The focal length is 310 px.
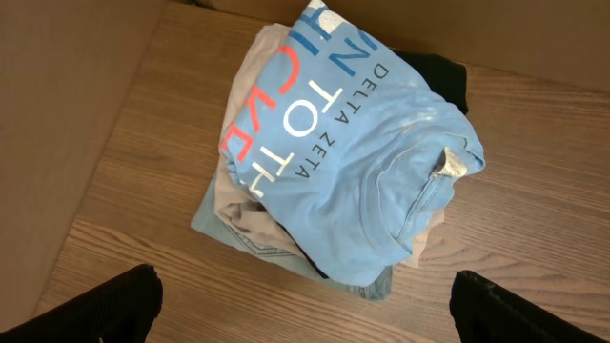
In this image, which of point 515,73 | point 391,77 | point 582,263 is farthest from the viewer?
point 515,73

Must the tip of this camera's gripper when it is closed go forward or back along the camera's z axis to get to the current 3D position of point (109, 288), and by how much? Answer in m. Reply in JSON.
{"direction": "back", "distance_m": 0.021}

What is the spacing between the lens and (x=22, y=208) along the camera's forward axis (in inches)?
14.60

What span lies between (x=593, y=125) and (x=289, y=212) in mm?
426

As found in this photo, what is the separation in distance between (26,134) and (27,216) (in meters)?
0.105

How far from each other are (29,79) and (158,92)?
0.166m

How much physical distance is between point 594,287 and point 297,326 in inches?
14.36

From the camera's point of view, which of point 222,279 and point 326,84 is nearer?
point 326,84

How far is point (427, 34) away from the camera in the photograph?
0.411 metres

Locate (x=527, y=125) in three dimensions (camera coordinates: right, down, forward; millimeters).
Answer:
(303, -64, 420)

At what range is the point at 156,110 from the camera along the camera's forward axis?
0.477 m

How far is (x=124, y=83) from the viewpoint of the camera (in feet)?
1.564

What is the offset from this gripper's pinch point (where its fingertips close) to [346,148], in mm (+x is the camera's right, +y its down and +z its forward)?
(42, -58, 222)

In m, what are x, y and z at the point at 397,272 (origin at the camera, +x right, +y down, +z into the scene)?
(0.118, 0.128, 0.396)

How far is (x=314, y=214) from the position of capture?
0.318 meters

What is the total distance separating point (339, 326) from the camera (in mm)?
389

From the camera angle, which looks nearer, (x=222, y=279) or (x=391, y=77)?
(x=391, y=77)

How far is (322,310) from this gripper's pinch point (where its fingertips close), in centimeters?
33.3

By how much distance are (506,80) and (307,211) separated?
0.350 meters

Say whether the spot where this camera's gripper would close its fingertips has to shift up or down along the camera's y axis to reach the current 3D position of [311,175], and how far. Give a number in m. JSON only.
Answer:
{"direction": "up", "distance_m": 0.030}

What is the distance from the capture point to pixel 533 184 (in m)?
0.403

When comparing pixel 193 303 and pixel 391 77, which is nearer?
pixel 391 77

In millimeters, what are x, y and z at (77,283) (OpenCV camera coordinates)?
(-323, 157, 432)

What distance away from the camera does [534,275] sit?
380 mm

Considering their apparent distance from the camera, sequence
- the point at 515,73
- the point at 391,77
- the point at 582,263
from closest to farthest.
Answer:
the point at 391,77, the point at 582,263, the point at 515,73

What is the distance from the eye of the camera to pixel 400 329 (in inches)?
15.05

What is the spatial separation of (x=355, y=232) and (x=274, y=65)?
186mm
